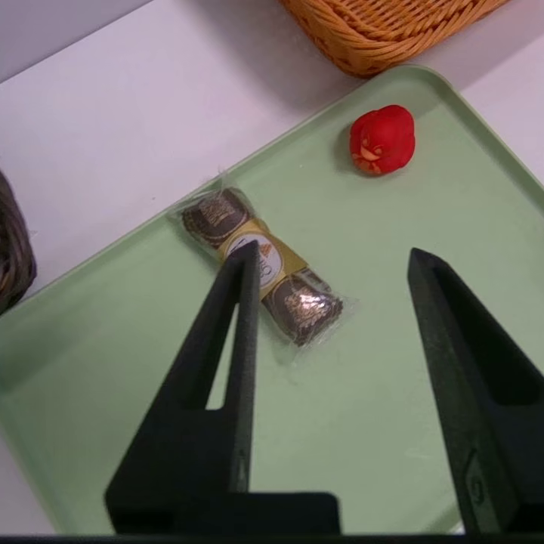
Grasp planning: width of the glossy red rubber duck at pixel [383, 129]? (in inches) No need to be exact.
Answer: About 2 in across.
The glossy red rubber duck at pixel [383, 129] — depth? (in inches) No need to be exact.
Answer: That's 13 in.
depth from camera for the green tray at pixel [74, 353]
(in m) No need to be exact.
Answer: The depth is 0.31 m.
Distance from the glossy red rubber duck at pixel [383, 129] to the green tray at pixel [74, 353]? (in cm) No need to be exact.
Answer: Just about 25 cm.
